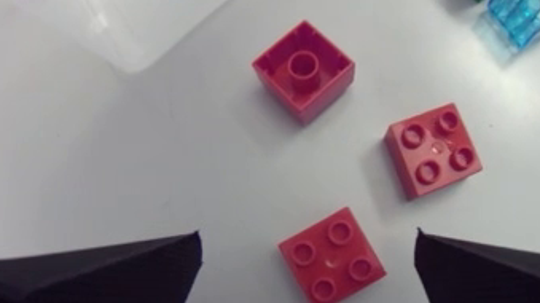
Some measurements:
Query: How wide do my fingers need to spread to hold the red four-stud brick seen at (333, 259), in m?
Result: 0.032 m.
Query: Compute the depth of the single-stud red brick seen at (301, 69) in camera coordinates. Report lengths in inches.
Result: 6.2 in.
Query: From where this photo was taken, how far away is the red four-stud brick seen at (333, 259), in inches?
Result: 5.2 in.
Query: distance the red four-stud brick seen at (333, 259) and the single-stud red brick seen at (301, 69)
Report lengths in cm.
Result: 8.1 cm.
